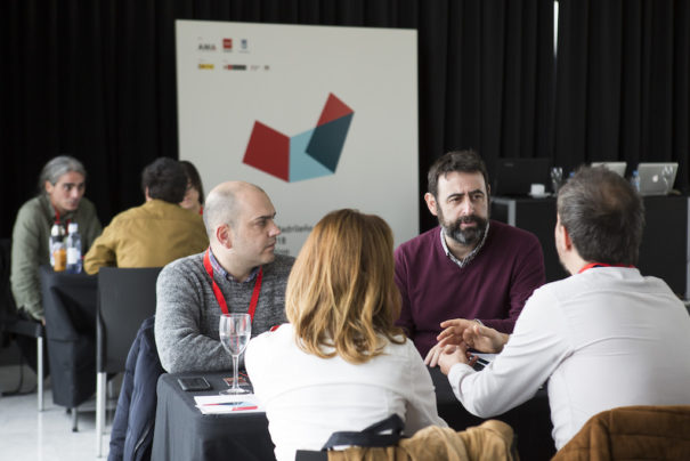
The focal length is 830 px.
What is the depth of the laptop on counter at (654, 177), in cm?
694.5
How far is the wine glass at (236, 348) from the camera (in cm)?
206.6
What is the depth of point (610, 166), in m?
6.74
